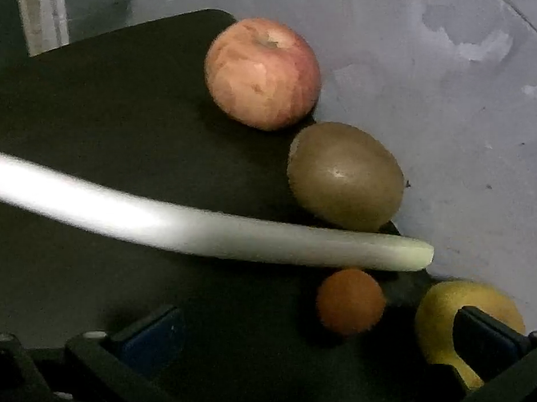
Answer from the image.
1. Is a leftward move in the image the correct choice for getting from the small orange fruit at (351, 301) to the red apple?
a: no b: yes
b
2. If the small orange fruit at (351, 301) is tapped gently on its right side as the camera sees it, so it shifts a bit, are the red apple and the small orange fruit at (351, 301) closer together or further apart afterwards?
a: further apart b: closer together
b
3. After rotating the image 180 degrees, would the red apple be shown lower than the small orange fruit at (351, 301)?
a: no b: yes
b
